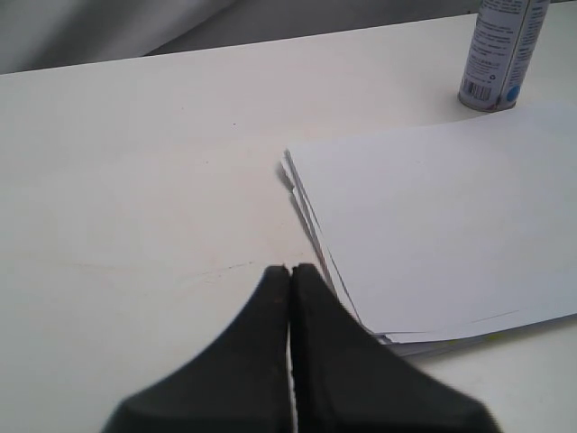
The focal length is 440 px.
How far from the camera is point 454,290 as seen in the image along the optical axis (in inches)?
11.81

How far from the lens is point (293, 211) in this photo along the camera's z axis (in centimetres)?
37.1

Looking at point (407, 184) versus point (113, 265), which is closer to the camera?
point (113, 265)

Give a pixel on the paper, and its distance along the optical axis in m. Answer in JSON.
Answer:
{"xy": [442, 226], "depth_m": 0.344}

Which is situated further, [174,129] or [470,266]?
[174,129]

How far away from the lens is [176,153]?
0.44 meters

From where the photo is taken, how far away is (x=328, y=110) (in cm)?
49.7

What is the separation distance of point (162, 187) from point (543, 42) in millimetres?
537

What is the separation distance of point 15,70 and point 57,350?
0.68 metres

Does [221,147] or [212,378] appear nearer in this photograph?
[212,378]

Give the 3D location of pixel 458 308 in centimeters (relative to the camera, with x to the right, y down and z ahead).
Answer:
(11.1, 7.3, 28.9)

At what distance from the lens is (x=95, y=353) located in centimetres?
27.9

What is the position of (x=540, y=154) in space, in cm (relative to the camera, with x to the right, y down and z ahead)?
(23.0, -3.8, 40.8)

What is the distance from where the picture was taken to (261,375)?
0.07 metres

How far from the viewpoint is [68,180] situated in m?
0.41

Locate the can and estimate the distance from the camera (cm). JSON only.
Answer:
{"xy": [500, 54], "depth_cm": 44.3}

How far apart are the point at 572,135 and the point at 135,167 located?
41.8cm

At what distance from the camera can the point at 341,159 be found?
16.18 inches

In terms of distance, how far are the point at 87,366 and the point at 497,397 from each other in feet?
0.79
